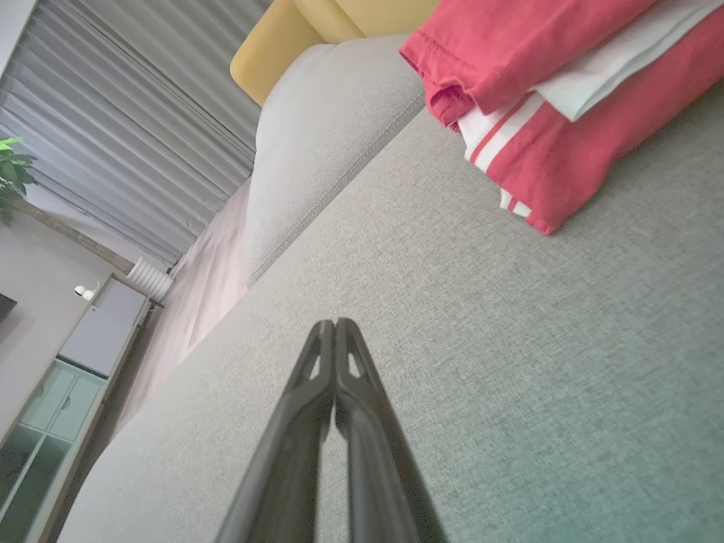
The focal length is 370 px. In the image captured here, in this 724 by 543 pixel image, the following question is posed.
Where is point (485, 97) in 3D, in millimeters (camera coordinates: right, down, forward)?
(53, -75, 171)

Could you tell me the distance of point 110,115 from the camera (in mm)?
3202

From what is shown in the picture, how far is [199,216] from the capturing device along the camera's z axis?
3.807 m

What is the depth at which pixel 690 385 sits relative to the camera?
118 millimetres

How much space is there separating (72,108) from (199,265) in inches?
73.89

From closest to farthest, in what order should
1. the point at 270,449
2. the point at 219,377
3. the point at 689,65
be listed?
the point at 270,449, the point at 689,65, the point at 219,377

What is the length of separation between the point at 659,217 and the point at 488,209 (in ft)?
0.266

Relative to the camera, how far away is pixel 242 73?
248.5 centimetres

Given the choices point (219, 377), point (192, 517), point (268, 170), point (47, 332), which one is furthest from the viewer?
point (47, 332)

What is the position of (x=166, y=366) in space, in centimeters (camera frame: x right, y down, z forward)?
(-109.0, 52.5, 194.7)

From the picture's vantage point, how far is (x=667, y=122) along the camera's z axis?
175 millimetres

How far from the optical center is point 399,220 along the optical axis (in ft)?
0.906

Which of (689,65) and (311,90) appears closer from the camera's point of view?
(689,65)

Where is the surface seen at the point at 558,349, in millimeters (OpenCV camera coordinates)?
(77, 31, 149)

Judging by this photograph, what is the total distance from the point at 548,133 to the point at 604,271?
0.212 ft

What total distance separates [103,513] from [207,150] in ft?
11.964

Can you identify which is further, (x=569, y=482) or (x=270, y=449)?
(x=569, y=482)

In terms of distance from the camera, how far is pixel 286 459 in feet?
0.197

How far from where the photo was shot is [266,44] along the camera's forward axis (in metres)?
2.415

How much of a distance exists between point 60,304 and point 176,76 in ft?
6.956

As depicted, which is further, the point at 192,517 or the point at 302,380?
the point at 192,517

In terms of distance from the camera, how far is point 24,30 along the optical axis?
2.771 m

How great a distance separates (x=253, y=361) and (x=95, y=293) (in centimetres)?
290.0
